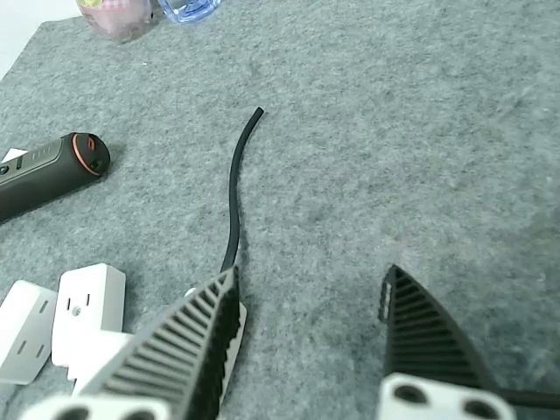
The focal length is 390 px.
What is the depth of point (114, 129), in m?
0.321
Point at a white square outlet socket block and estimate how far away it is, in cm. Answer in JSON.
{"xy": [90, 302], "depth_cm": 20.4}
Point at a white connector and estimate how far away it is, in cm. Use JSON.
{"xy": [28, 306], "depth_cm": 20.7}
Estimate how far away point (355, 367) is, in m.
0.168
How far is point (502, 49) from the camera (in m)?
0.236
